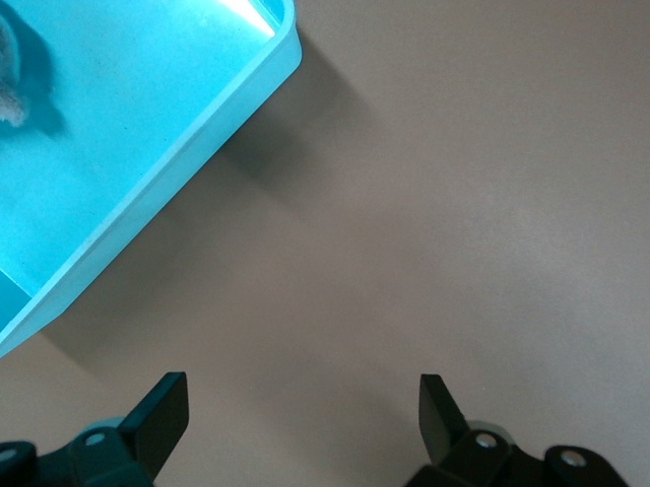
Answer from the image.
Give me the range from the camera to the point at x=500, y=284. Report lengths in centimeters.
Its depth is about 29.0 cm.

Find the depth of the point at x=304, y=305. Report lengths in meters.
The point at x=304, y=305 sits about 0.308 m away.

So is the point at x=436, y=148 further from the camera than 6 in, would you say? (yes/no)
Yes.

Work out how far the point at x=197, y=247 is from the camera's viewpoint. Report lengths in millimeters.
Around 301 mm.

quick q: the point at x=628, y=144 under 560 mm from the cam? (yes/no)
Yes.

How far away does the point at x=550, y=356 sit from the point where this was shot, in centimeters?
Somewhere near 30.3 cm.

